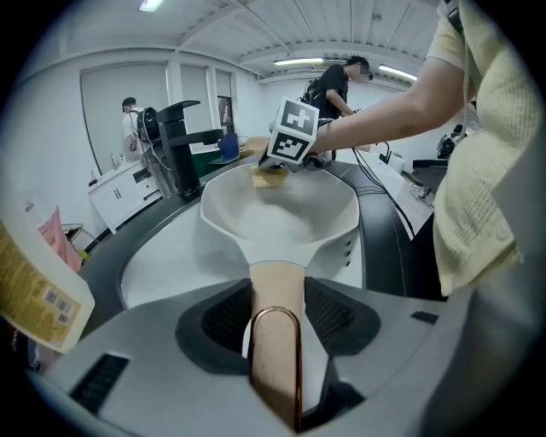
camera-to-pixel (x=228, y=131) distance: 340.8 cm.
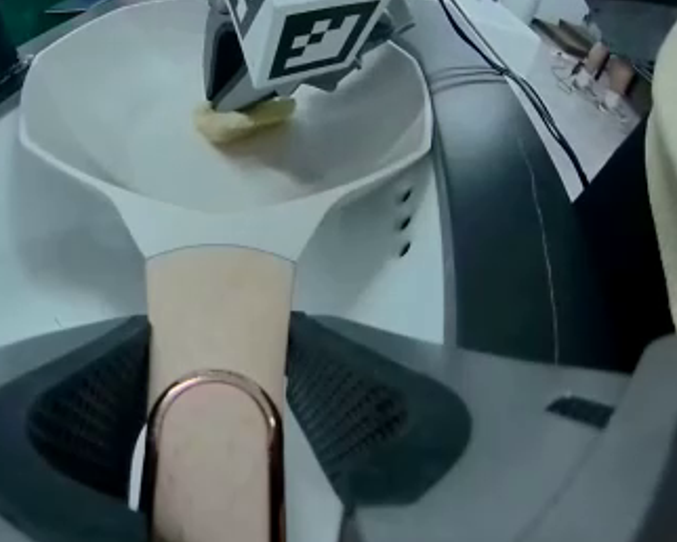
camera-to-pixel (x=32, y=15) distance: 92.4 cm.
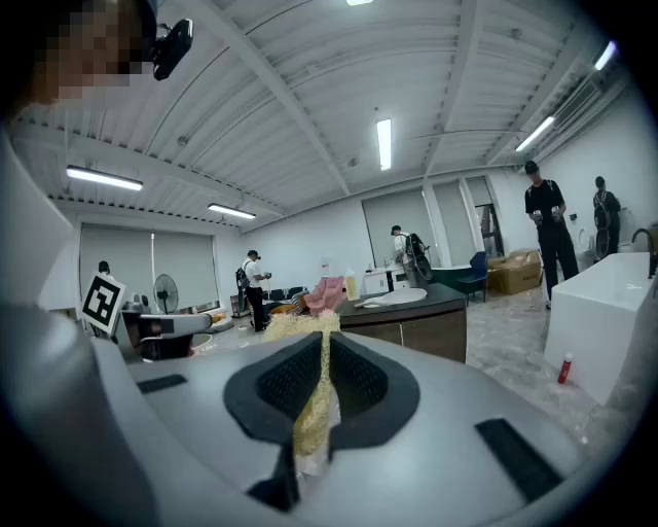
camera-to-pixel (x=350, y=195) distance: 371.4 cm.
